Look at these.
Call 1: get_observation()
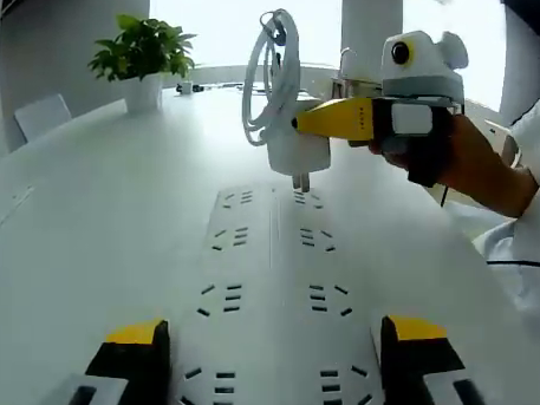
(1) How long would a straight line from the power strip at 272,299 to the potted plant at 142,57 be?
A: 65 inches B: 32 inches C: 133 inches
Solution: B: 32 inches
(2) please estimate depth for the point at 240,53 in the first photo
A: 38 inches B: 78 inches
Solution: B: 78 inches
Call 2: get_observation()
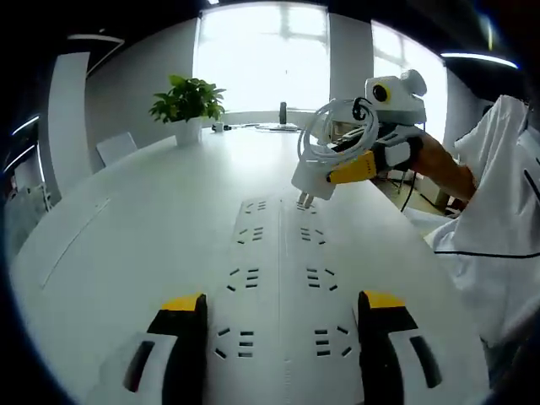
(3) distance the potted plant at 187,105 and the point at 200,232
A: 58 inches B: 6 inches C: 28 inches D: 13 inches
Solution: C: 28 inches
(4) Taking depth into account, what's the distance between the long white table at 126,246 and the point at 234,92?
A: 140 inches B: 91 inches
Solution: B: 91 inches
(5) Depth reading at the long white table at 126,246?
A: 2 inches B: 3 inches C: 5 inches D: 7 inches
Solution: D: 7 inches
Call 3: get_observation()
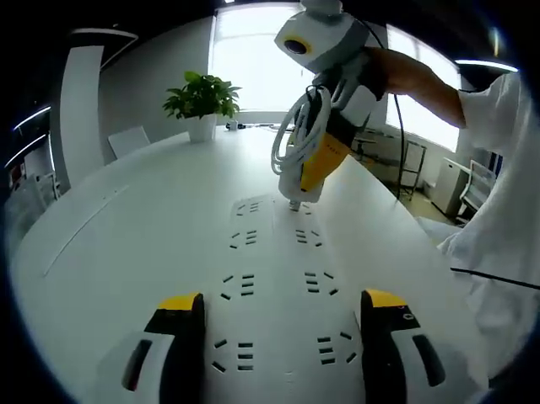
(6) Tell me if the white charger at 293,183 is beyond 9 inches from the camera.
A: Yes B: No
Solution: B: No
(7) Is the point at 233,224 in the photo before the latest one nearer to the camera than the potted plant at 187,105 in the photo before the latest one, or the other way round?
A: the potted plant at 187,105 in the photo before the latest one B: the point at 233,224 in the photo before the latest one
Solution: B: the point at 233,224 in the photo before the latest one
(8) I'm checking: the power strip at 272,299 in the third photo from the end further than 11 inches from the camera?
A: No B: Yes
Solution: A: No
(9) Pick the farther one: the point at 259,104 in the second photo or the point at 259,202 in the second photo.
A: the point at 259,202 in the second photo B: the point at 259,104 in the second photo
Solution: B: the point at 259,104 in the second photo
